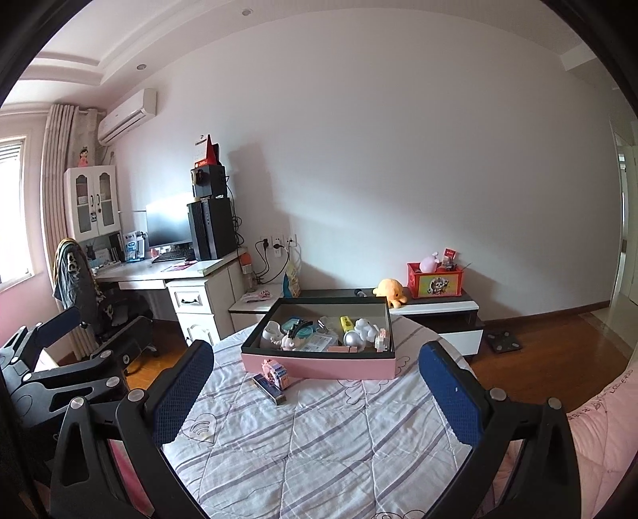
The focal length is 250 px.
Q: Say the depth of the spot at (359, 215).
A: 1.51 m
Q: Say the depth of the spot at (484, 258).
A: 1.42 m
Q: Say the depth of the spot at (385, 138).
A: 1.34 m
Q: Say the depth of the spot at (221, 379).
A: 0.42 m
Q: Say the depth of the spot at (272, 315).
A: 0.58 m
